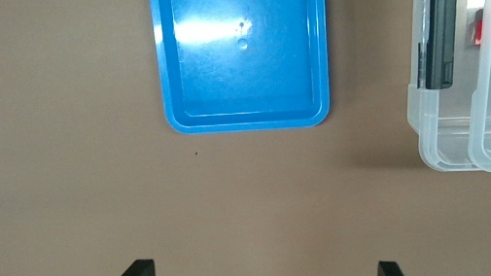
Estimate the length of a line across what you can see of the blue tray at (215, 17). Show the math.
Physical size ≈ 26.2 cm
Opposite edges: (154, 21), (324, 12)
Size in the image = √((324 - 154)² + (21 - 12)²) = 170 px
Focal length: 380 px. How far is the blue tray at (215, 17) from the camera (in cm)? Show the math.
Depth = focal length · physical size / size in the image = 380 · 26.2 / 170 = 58.6 cm
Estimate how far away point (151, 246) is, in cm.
69.1
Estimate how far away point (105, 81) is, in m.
0.626
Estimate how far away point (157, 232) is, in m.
0.684
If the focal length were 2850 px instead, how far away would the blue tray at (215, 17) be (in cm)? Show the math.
Depth = focal length · physical size / size in the image = 2850 · 26.2 / 170 = 439.2 cm
